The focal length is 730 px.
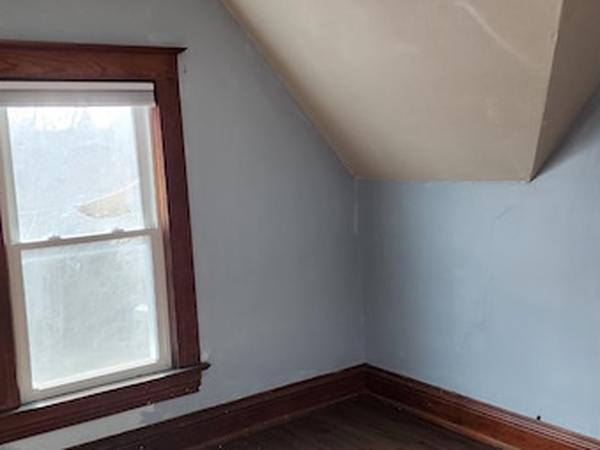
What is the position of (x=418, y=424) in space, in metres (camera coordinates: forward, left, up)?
(3.59, -0.59, -0.98)

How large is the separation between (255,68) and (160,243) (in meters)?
0.96

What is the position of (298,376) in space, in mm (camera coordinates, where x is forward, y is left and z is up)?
(3783, 9, -786)

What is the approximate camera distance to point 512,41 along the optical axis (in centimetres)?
248

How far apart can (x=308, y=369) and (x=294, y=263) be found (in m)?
0.57

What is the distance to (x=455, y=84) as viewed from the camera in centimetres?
281

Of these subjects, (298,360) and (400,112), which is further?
(298,360)

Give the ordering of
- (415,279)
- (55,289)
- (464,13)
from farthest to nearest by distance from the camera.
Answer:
(415,279) → (55,289) → (464,13)

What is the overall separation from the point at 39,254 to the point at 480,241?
1.92 metres

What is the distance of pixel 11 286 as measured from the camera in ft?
9.58

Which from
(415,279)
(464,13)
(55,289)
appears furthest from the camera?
(415,279)

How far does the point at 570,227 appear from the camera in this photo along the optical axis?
292cm

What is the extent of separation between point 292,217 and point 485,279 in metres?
1.01

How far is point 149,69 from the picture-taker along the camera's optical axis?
316 cm

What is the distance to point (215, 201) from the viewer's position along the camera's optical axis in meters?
3.42

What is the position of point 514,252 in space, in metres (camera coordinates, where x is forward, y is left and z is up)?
(3.16, -0.93, -0.12)

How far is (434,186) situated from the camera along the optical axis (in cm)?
350

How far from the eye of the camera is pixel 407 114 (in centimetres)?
314

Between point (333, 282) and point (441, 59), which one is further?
point (333, 282)

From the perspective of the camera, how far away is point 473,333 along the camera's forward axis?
340 cm

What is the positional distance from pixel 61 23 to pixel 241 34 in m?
0.86

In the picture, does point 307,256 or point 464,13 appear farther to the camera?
point 307,256

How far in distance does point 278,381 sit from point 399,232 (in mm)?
975
